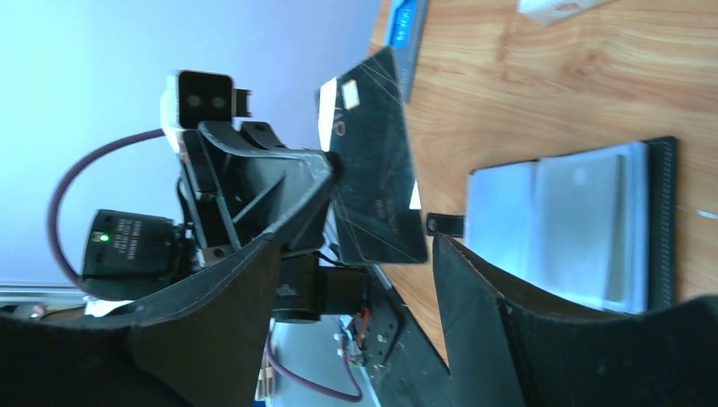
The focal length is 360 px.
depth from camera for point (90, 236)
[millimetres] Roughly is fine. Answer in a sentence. As far as I can tell, point (90, 236) is 243 mm from the camera.
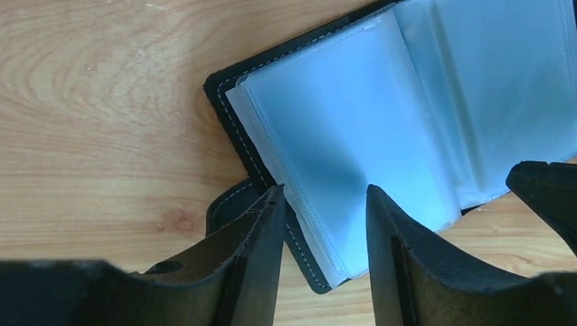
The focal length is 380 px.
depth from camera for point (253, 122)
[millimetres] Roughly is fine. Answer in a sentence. As far as I can tell, point (253, 122) is 138 mm from the camera.
